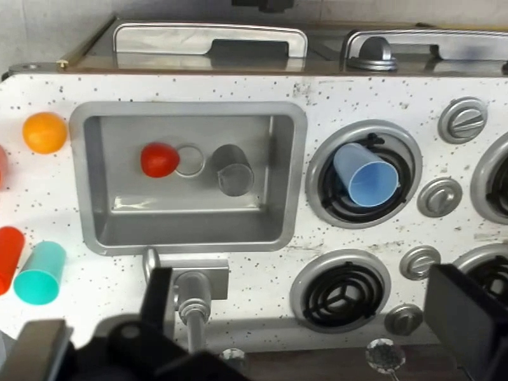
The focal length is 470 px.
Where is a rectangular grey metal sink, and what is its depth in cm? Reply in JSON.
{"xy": [191, 108], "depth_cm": 48.3}
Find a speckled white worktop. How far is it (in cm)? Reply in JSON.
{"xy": [102, 279], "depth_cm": 56.9}
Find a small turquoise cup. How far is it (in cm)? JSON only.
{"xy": [41, 273], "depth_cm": 48.9}
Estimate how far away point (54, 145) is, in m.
0.458
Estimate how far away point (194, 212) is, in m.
0.609
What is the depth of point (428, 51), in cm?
55.9
